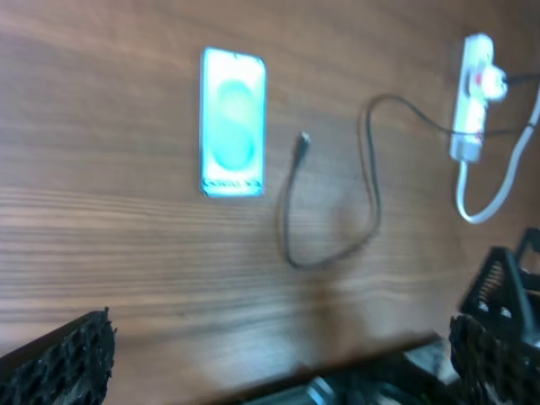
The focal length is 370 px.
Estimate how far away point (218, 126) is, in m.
0.376
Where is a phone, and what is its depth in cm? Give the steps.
Position in the image: (233, 101)
Endpoints: (231, 196), (234, 52)
Span in the image = √((234 - 231)² + (196 - 52)²) = 144 px
Actual span ≈ 15.1 cm
Distance = focal length · actual span / span in the image = 370 · 15.1 / 144 = 38.8 cm
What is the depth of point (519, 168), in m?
0.768
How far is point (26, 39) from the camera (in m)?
0.282
